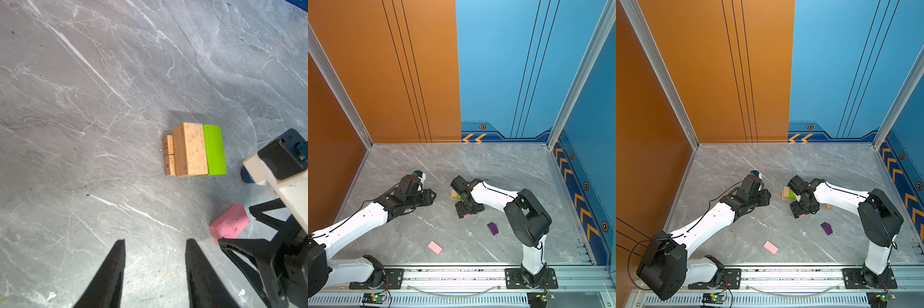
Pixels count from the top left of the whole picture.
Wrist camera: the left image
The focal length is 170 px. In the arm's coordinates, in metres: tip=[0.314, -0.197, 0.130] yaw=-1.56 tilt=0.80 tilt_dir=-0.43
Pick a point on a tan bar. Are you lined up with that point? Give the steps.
Tan bar: pixel (190, 152)
Going straight down, the gripper lands at: (112, 222)
Error right in the picture ≈ 0.079 m
Error up in the picture ≈ 0.074 m
Picture right, in the arm's axes = (cos(yaw), sin(yaw)) = (cos(-1.56), sin(-1.56)) = (0.011, -1.000)
Picture up, in the arm's axes = (-sin(yaw), cos(yaw)) = (1.000, 0.011)
Move = error right × picture right + error up × picture up = 0.079 × (0.011, -1.000) + 0.074 × (1.000, 0.011) = (0.075, -0.078) m
Goal = tip + move = (0.314, -0.197) + (0.075, -0.078) = (0.389, -0.275) m
Length of the move = √(0.075² + (-0.078)²) = 0.108 m
Lined up (within 0.02 m)? 0.108 ≥ 0.02, so no
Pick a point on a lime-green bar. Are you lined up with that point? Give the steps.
Lime-green bar: pixel (214, 150)
Going straight down, the gripper lands at: (112, 222)
Error right in the picture ≈ 0.115 m
Error up in the picture ≈ 0.079 m
Picture right, in the arm's axes = (cos(yaw), sin(yaw)) = (cos(-1.56), sin(-1.56)) = (0.011, -1.000)
Picture up, in the arm's axes = (-sin(yaw), cos(yaw)) = (1.000, 0.011)
Move = error right × picture right + error up × picture up = 0.115 × (0.011, -1.000) + 0.079 × (1.000, 0.011) = (0.080, -0.114) m
Goal = tip + move = (0.314, -0.197) + (0.080, -0.114) = (0.394, -0.311) m
Length of the move = √(0.080² + (-0.114)²) = 0.139 m
Lined up (within 0.02 m)? 0.139 ≥ 0.02, so no
